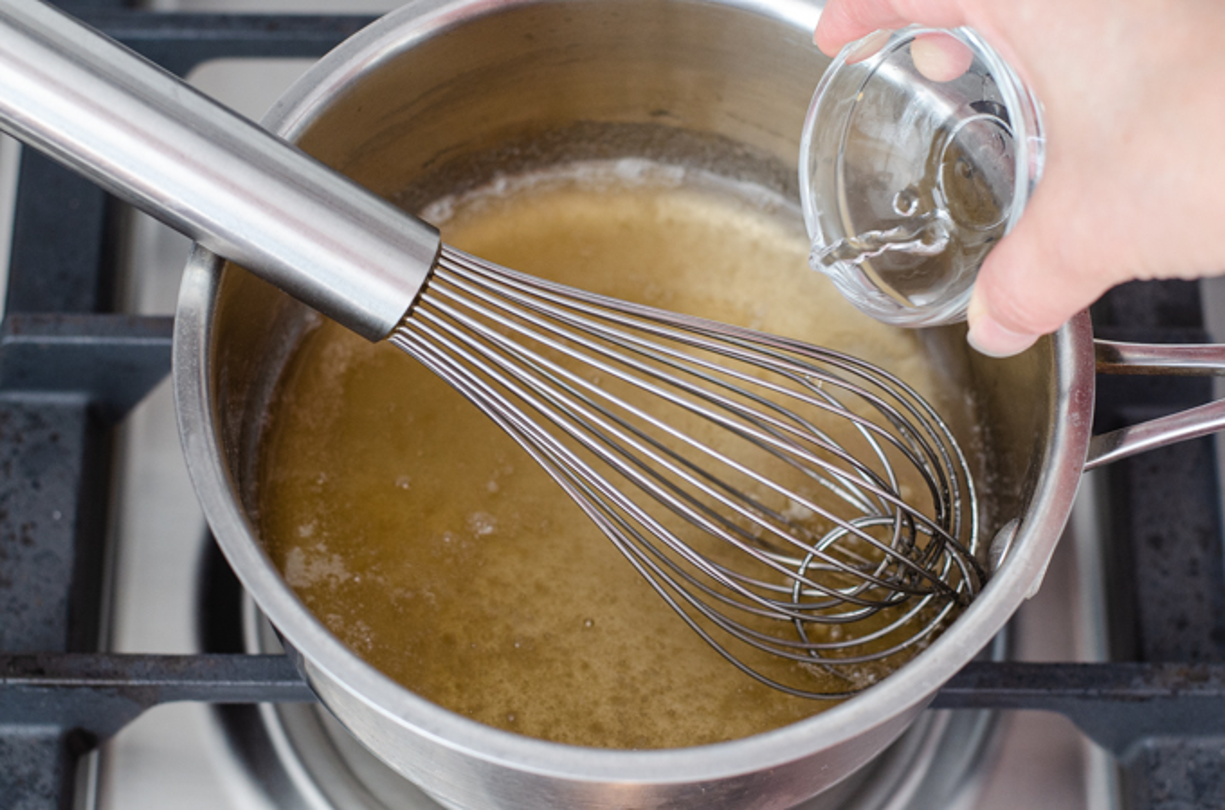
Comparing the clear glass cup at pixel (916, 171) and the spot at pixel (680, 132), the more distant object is the spot at pixel (680, 132).
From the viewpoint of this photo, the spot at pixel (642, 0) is 31.8 centimetres away.
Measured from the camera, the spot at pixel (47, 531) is 31.4 centimetres away.
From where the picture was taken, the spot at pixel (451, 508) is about 33.1 centimetres away.
